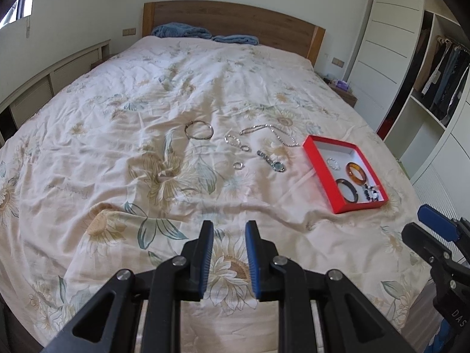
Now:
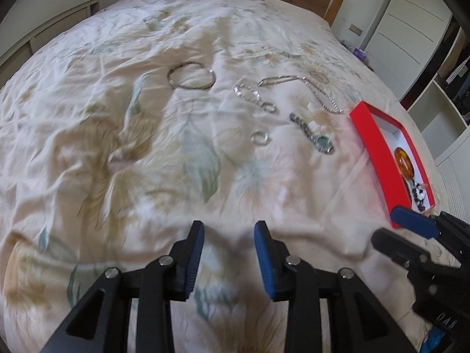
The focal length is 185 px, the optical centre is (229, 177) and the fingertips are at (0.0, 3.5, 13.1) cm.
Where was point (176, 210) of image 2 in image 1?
[195, 196]
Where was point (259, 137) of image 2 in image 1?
[237, 165]
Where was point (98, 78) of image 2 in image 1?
[140, 127]
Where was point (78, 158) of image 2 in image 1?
[144, 172]
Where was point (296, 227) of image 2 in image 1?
[252, 203]
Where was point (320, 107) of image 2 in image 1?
[279, 144]
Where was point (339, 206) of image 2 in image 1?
[287, 200]
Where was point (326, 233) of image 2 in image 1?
[271, 208]
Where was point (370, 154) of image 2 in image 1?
[316, 170]
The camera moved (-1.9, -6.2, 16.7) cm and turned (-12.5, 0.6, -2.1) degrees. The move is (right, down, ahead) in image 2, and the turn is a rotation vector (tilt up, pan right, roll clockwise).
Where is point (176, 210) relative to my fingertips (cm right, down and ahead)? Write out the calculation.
In image 1: (195, 196)
Lens distortion: small
With the camera's turn undone = (195, 196) rotated by (12.5, -0.6, 2.1) degrees = (193, 154)
Parallax in y = 154 - 210 = -56 px
Pixels from centre = 154 - 177 = -23 px
Depth = (focal length × move down - pixels from centre × move ahead) / parallax = (185 × (-6.2) - (-23) × 16.7) / (-56) = (-1147 - (-384.1)) / (-56) = -762.9 / (-56) = 13.6 cm
Right of the camera ≈ -4.1 cm
Down from the camera ≈ 2.6 cm
Offset = (right, down, depth) - fingertips = (-4.1, 2.6, 13.6) - (0.0, 3.5, 13.1) = (-4.1, -0.9, 0.5) cm
Between the fingers? maybe
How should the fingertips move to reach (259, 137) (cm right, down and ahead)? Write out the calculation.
In image 1: (237, 165)
Lens distortion: too large to triangulate
Estimated depth ≈ 20.4 cm
Right of the camera = (x - centre x) × depth / focal length = (259 - 229) × 20.4 / 185 = 3.3 cm
Down from the camera = (y - centre y) × depth / focal length = (137 - 177) × 20.4 / 185 = -4.4 cm
Offset = (right, down, depth) - fingertips = (3.3, -4.4, 20.4) - (0.0, 3.5, 13.1) = (3.3, -7.9, 7.3) cm
Between the fingers? no
